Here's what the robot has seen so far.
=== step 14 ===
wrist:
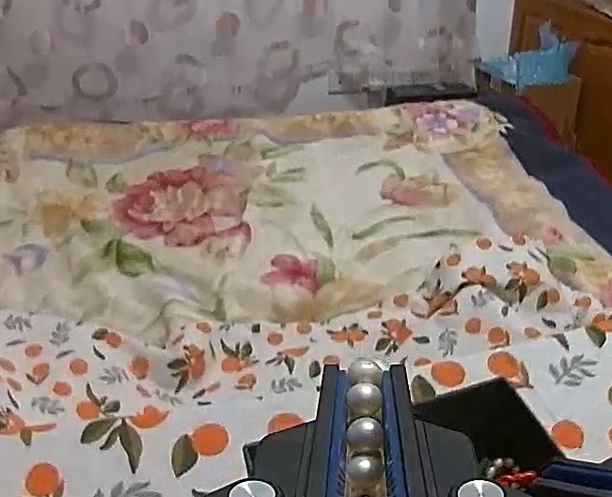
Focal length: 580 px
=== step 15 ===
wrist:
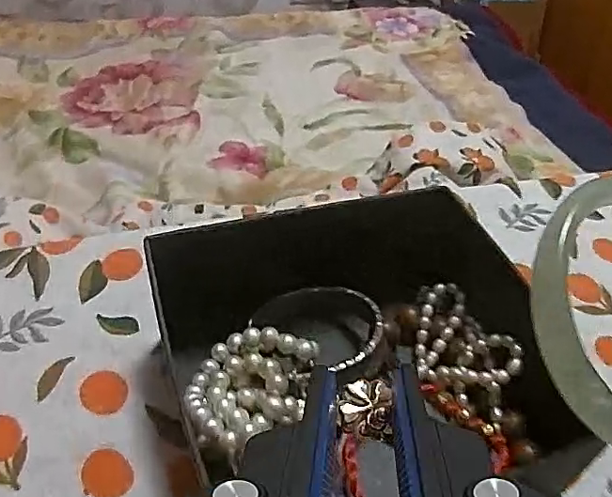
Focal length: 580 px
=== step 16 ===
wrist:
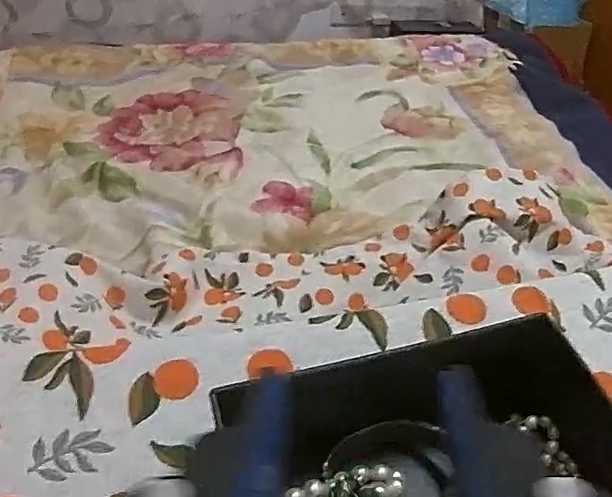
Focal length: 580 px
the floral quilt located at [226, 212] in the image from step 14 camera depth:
1031 millimetres
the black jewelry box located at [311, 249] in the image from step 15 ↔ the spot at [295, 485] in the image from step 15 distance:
152 millimetres
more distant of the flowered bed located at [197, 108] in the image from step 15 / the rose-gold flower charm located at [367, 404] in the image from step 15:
The flowered bed
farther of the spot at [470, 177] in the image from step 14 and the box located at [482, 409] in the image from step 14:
The spot at [470, 177] in the image from step 14
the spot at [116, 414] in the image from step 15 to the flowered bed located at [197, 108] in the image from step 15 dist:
806 millimetres
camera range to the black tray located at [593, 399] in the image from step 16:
181 millimetres
